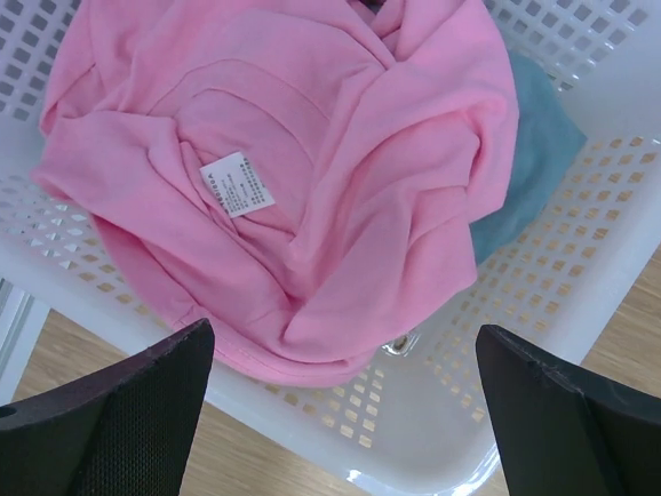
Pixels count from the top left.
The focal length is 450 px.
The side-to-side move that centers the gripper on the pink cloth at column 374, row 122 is 1.2 centimetres to the right.
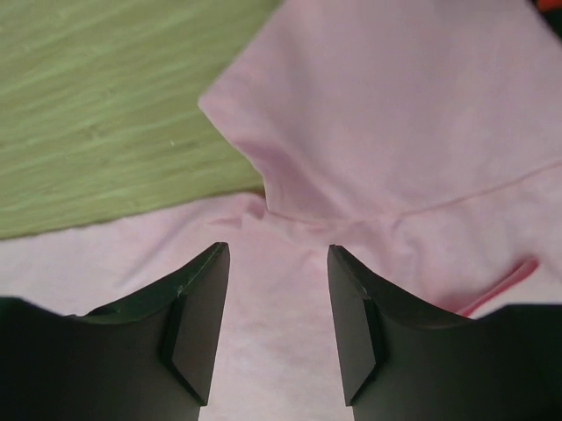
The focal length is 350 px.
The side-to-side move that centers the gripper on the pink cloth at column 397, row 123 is 7.4 centimetres to the right.
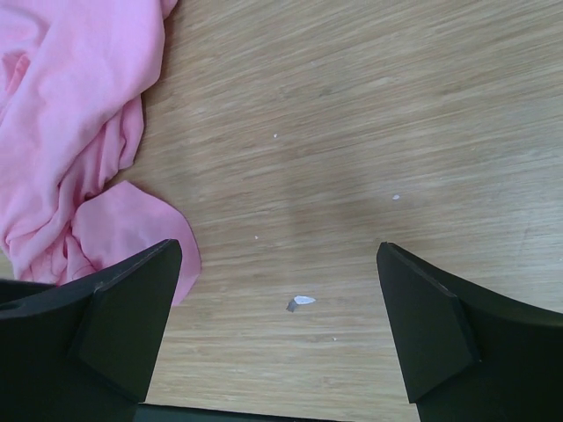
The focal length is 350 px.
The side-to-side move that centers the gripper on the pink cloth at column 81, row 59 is 17.0 centimetres to the left.
